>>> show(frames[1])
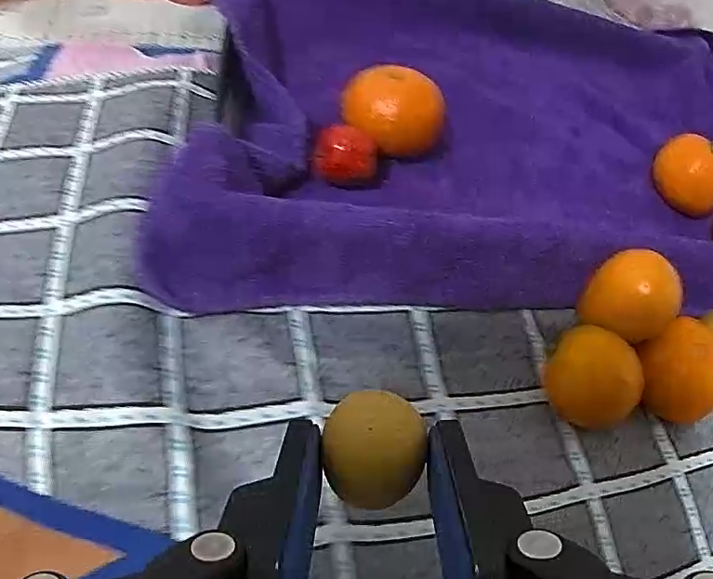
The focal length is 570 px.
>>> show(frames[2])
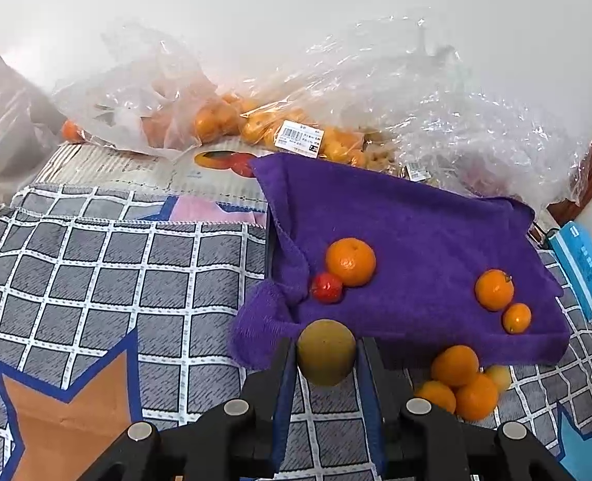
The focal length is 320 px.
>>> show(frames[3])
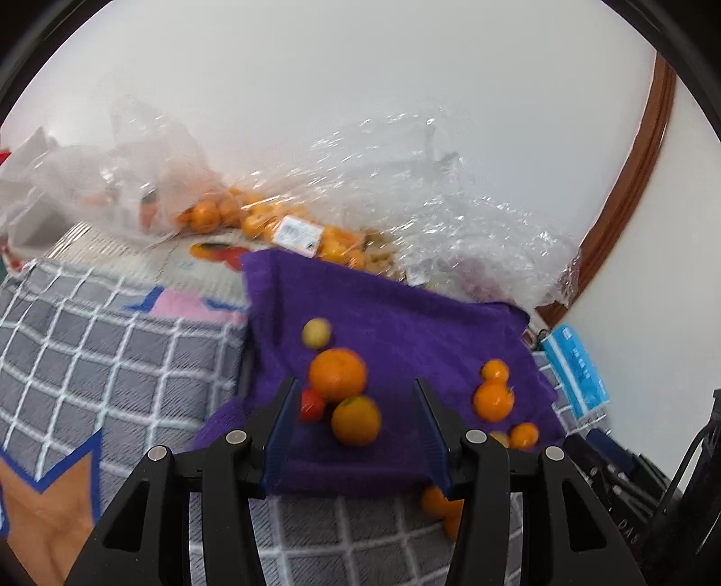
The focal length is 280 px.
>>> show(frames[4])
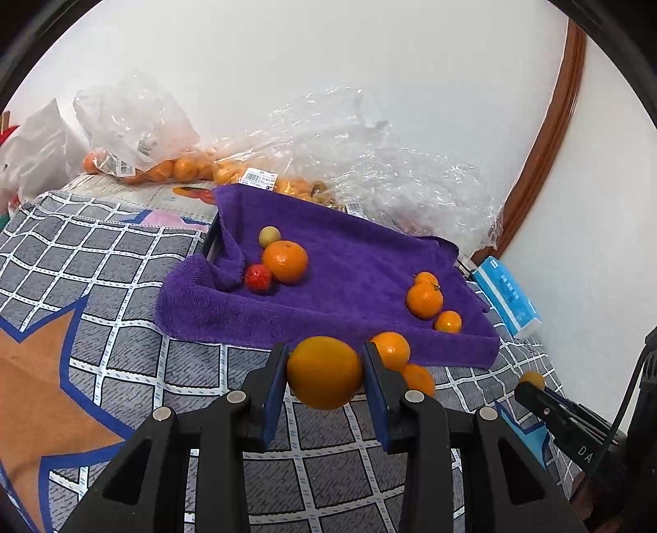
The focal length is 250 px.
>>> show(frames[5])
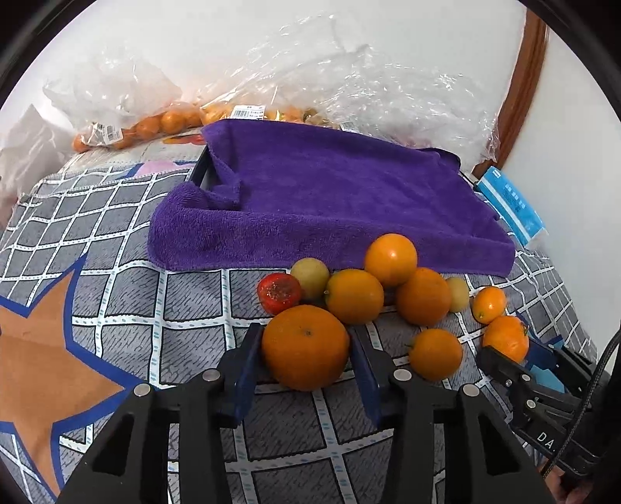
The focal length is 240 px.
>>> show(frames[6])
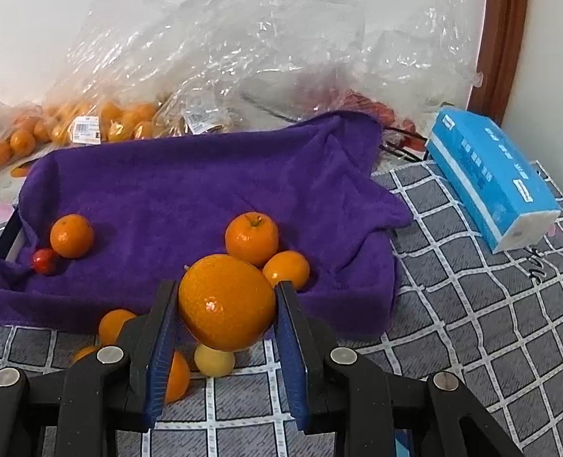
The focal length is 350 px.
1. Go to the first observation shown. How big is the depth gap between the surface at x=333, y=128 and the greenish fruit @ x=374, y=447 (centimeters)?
Approximately 10.0 cm.
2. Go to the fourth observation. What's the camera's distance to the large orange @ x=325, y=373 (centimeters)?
The depth is 9.8 cm.
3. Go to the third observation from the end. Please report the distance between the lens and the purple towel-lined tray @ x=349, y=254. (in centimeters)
Roughly 31.9 cm.
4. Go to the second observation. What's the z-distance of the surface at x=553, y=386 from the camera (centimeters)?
I'd say 22.8 cm.
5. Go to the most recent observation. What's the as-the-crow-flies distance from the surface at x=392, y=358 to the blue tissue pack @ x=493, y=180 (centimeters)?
18.2 cm or so.
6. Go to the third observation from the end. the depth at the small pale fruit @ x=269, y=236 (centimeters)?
I'd say 24.8 cm.
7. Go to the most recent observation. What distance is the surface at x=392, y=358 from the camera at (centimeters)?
22.3 cm.
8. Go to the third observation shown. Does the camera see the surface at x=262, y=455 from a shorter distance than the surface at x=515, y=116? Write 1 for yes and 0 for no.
1
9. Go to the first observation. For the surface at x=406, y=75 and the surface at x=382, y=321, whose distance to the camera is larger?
The more distant is the surface at x=406, y=75.
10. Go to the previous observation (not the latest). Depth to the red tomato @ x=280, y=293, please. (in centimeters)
The depth is 12.4 cm.
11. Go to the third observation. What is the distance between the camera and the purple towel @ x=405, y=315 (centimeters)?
Looks like 31.3 cm.
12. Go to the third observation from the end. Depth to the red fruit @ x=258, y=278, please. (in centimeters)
Roughly 19.5 cm.
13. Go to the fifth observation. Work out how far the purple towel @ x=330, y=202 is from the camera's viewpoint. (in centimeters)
The depth is 21.0 cm.
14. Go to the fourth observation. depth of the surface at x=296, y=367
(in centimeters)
Its depth is about 10.0 cm.
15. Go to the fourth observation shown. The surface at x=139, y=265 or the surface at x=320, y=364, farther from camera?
That's the surface at x=139, y=265.
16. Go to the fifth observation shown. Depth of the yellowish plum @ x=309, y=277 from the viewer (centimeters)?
Approximately 13.4 cm.
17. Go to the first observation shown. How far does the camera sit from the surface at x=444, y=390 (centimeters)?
Maybe 17.9 cm.
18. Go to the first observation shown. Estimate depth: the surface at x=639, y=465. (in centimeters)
The depth is 17.4 cm.
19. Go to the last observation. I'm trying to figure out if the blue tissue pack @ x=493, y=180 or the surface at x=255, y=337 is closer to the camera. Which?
The surface at x=255, y=337 is in front.
